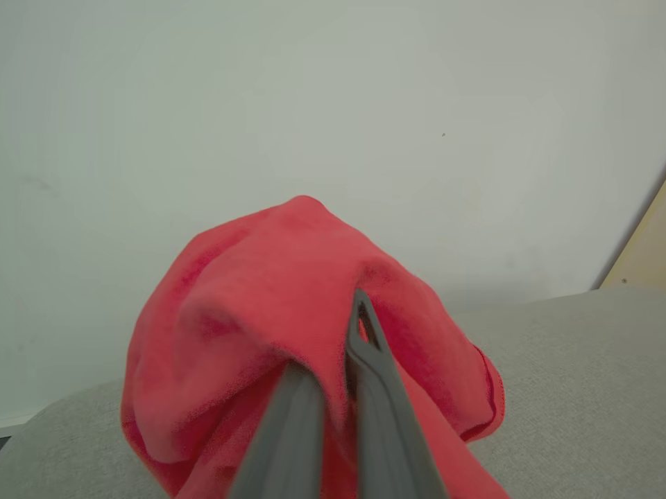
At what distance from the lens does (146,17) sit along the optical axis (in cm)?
33.1

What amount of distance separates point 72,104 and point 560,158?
2.316ft

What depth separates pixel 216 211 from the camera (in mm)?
438

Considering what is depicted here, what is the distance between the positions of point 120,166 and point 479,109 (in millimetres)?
472

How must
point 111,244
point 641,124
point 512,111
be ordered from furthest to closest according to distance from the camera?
1. point 641,124
2. point 512,111
3. point 111,244

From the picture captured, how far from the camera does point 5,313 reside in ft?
1.311

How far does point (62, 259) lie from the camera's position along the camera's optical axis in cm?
39.8

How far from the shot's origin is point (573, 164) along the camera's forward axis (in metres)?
0.614

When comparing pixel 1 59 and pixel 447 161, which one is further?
pixel 447 161

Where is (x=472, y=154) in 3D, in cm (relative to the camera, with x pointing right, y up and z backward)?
(21.7, 14.9, -53.1)

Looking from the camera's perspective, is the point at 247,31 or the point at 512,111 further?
the point at 512,111

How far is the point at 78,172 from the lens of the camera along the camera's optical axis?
0.366 metres

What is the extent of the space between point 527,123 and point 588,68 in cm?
12.6

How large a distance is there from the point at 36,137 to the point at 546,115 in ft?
2.202

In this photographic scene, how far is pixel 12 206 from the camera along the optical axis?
35.7 cm

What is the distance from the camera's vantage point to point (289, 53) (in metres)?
0.387

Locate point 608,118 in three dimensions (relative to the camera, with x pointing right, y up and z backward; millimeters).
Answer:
(492, 236, -590)

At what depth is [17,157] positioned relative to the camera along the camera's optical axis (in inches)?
13.44

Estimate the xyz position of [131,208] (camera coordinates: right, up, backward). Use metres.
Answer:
(-0.233, 0.047, -0.401)

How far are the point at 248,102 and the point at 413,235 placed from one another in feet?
1.049

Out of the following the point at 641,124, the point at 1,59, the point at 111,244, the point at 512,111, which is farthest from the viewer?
the point at 641,124

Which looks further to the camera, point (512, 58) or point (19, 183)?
point (512, 58)

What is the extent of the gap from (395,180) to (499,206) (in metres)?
0.228
